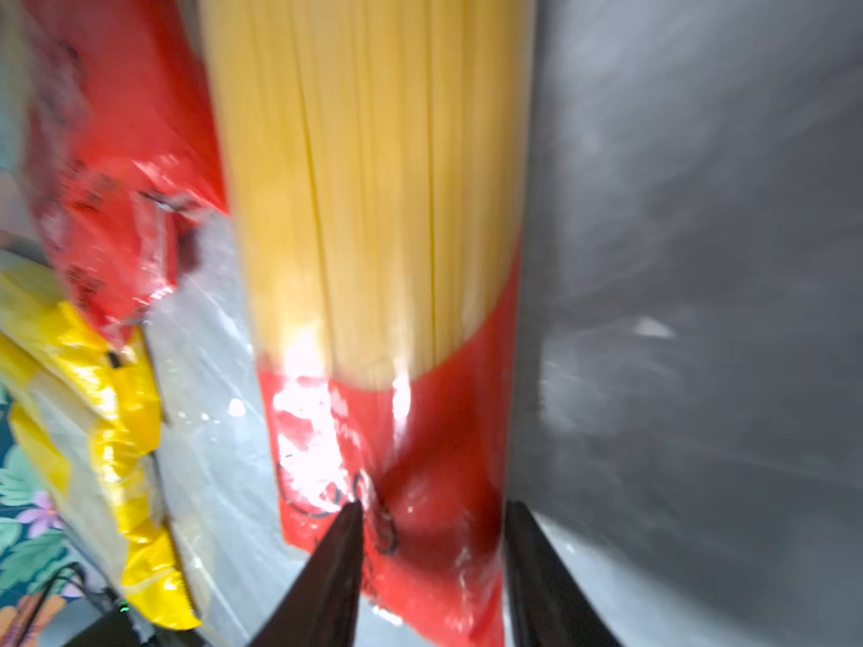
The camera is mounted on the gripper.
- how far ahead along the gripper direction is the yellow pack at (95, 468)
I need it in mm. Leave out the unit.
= 108
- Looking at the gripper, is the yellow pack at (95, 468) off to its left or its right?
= left
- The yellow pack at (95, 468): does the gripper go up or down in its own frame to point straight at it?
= down
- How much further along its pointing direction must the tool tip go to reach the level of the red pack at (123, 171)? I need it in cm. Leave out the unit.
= 5.6
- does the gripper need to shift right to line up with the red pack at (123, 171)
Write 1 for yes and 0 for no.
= 0
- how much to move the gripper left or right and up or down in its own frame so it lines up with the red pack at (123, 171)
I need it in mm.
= 92 to the left and 74 up
